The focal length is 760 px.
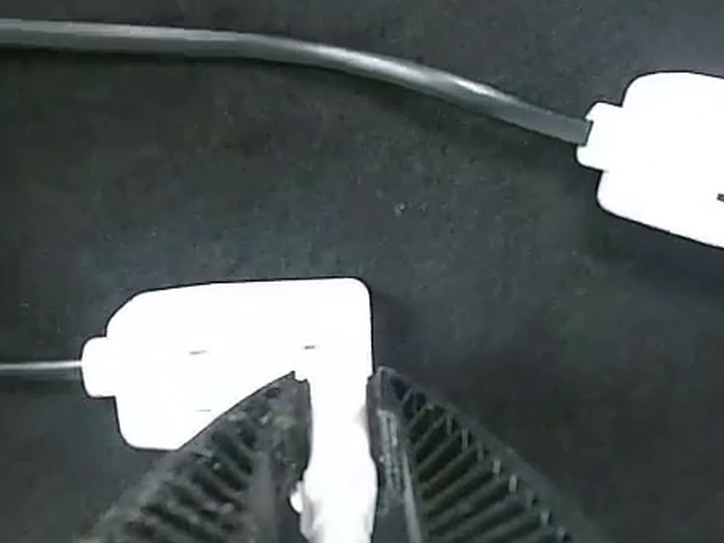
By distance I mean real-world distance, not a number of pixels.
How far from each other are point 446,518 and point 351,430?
0.033 m

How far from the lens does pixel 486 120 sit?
158mm

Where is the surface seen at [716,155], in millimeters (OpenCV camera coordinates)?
(68, -22, 146)

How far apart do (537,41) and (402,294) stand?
0.193 ft

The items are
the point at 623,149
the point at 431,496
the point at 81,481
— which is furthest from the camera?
the point at 81,481

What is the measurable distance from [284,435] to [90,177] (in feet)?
0.248

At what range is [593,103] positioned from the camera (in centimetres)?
15.9

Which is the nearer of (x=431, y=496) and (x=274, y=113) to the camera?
(x=431, y=496)

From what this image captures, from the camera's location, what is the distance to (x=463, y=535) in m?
0.093

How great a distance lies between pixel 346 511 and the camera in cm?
11.7

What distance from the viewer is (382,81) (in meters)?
0.156

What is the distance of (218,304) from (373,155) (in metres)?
0.044

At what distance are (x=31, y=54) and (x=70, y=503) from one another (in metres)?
0.095

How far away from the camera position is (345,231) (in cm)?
16.2

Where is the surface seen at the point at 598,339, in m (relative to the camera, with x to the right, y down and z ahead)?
(0.053, 0.015, 0.169)

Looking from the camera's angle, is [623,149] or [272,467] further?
[623,149]

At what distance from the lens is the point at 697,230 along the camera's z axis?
14.9cm

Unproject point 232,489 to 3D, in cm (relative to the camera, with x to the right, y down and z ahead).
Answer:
(-1.7, 2.9, 10.1)

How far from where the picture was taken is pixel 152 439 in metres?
0.153

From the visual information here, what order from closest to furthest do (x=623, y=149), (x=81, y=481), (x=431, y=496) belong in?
1. (x=431, y=496)
2. (x=623, y=149)
3. (x=81, y=481)

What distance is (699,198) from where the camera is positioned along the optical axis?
147mm

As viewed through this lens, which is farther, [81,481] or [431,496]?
[81,481]

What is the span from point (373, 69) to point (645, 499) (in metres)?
0.117
